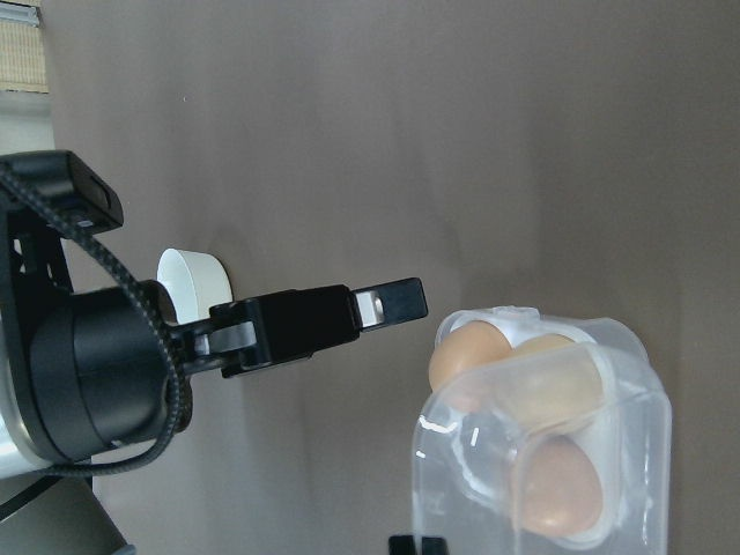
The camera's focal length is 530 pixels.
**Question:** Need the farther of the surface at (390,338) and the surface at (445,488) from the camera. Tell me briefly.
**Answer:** Looks like the surface at (390,338).

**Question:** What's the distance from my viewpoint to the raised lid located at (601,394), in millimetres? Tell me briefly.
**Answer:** Looks like 213 mm.

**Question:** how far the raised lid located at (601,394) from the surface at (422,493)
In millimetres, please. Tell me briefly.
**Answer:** Approximately 81 mm.

